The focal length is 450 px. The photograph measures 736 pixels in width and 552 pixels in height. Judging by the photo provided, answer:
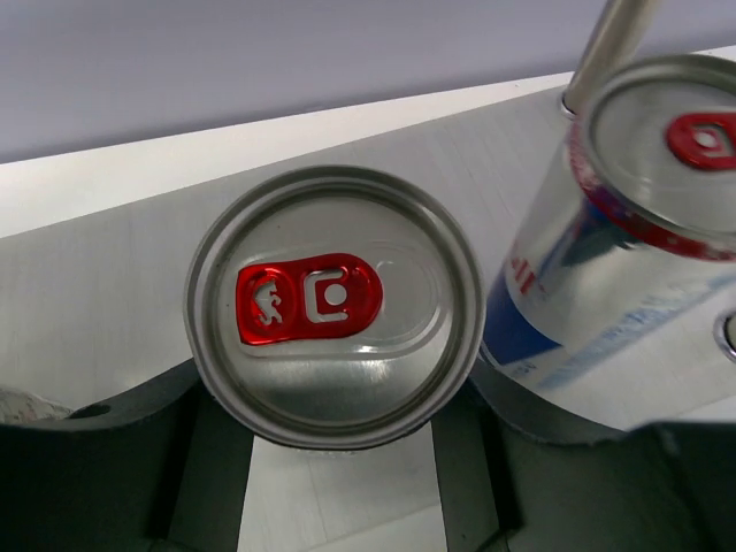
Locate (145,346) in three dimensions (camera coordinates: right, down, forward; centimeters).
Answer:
(-10.7, 3.3, 21.6)

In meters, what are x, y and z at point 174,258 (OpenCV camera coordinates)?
(-0.101, -0.011, 0.236)

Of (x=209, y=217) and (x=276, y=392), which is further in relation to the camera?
(x=209, y=217)

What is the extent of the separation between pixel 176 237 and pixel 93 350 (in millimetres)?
69

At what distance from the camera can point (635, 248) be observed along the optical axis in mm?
95

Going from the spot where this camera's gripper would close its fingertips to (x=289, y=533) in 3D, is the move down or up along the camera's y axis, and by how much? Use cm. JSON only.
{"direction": "down", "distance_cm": 8.5}

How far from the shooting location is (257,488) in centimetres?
18.8

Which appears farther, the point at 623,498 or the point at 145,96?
the point at 145,96

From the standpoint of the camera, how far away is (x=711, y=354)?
20.5 centimetres

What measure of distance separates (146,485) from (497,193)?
22.3cm

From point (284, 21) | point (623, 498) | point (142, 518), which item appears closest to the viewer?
point (623, 498)

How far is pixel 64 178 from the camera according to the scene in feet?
1.127

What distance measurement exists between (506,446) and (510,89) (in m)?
0.361

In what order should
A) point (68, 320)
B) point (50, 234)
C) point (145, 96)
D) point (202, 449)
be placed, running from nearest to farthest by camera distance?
point (202, 449) < point (68, 320) < point (50, 234) < point (145, 96)

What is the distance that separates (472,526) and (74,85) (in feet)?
1.199

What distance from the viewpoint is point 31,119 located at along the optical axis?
0.326m

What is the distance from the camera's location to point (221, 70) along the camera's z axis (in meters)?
0.321

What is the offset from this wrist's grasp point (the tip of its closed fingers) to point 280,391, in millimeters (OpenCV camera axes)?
(-9, 2, -72)

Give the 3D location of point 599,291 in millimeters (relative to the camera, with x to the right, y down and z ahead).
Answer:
(59, 3, 112)

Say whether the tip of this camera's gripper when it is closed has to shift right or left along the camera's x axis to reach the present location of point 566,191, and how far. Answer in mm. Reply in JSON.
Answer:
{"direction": "right", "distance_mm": 53}

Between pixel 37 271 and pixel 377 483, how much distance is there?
20.6 cm

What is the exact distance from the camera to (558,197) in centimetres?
11.1

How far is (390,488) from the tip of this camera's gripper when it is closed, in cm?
8.0

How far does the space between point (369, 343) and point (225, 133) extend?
0.326 meters

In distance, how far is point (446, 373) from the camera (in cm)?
7.8

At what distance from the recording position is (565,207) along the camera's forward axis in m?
0.109
